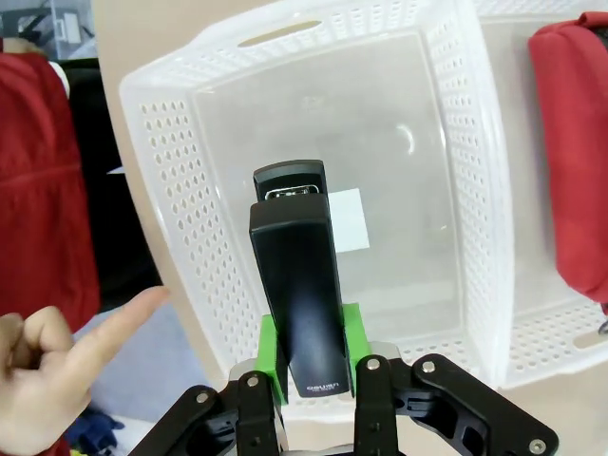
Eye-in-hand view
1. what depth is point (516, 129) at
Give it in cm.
Approximately 22.2 centimetres
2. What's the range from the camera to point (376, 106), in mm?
Approximately 235 millimetres
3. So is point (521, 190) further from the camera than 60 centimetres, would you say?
No
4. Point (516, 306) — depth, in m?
Approximately 0.271 metres
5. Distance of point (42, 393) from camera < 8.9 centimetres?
No
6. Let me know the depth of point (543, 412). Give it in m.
Approximately 0.316 metres
